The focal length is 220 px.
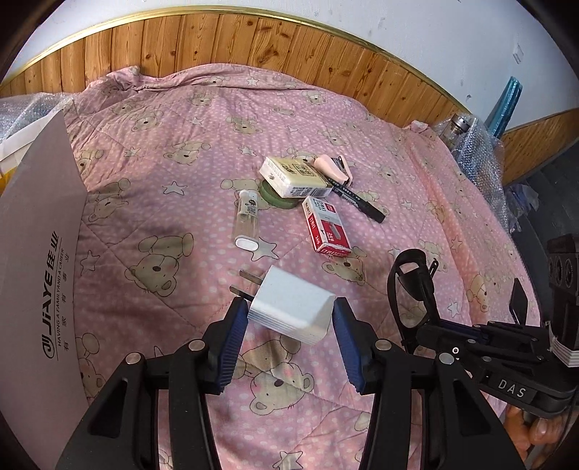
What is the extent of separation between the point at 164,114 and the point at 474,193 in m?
0.82

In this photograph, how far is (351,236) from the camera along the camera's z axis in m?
0.26

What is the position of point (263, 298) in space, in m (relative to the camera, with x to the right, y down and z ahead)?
(-0.013, 0.027, 0.110)

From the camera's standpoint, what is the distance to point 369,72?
46.1 centimetres

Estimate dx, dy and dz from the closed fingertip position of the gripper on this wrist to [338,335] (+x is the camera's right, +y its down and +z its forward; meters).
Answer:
(0.025, 0.011, -0.026)

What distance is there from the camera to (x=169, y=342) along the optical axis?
14.2 centimetres

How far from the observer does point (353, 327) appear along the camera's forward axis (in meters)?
0.09

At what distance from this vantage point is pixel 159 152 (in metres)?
0.25

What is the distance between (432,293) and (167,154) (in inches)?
13.66

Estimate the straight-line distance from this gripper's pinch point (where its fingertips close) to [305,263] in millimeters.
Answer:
92

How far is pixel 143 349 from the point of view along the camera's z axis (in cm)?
13.1

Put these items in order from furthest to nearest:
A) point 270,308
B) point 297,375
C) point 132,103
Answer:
point 132,103 > point 297,375 > point 270,308

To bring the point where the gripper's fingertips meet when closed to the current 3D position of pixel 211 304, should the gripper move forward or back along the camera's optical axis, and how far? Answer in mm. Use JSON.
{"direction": "forward", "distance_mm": 40}

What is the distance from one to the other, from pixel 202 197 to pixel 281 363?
18.7cm

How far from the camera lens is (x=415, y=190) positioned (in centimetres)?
38.7

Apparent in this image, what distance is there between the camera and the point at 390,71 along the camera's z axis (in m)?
0.45

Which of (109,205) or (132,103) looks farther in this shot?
(132,103)

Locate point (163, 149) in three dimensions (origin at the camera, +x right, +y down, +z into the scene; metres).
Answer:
(-0.180, -0.137, 0.260)

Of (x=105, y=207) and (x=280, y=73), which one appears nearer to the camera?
(x=105, y=207)

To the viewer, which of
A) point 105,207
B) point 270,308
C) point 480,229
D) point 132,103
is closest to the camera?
point 270,308

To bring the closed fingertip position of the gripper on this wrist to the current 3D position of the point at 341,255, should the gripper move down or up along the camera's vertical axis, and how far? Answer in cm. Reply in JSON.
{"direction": "up", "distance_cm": 2.4}

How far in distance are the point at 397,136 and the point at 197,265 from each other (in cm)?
62.9

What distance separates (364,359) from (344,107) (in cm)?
59.2

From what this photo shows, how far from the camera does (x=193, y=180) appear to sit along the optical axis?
0.790 feet

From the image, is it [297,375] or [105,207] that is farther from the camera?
[105,207]

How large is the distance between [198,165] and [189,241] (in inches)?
4.71

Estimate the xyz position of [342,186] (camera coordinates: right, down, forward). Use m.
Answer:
(0.074, -0.081, 0.293)
